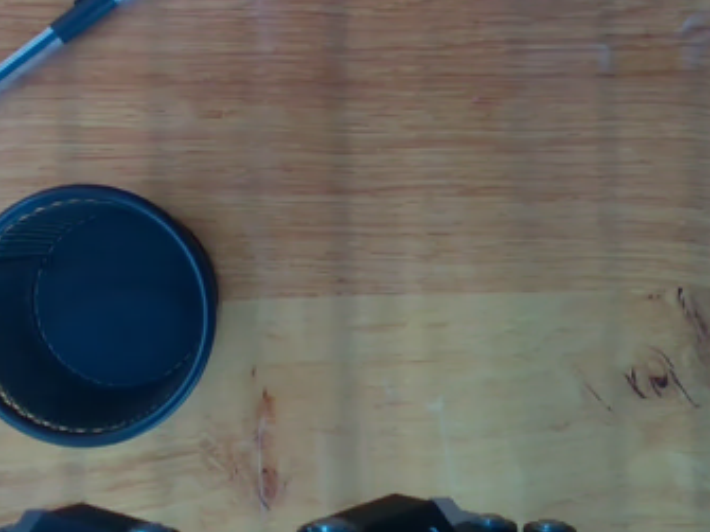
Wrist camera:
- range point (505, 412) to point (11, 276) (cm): 21.9
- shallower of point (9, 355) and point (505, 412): point (9, 355)
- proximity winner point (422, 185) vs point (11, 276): point (11, 276)
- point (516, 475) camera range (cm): 43.1
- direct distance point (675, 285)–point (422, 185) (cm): 11.9
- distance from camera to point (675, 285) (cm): 43.8
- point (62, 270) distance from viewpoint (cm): 40.6
